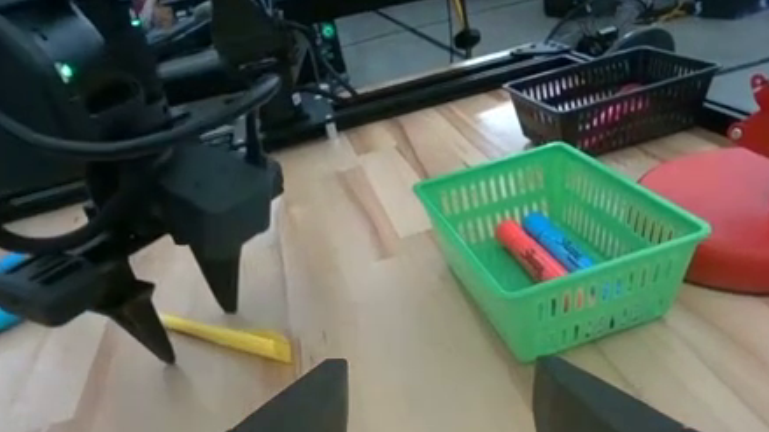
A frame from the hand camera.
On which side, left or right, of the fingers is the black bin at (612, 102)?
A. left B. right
B
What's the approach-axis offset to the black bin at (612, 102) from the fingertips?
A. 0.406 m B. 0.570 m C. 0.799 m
A
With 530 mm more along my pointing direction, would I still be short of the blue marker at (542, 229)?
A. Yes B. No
B
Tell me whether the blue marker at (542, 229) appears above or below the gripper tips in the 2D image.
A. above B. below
A
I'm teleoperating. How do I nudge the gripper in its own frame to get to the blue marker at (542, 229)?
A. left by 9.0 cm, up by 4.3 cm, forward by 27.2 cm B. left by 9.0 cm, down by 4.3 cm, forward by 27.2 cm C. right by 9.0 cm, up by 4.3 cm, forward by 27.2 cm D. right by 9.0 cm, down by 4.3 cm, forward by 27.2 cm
D
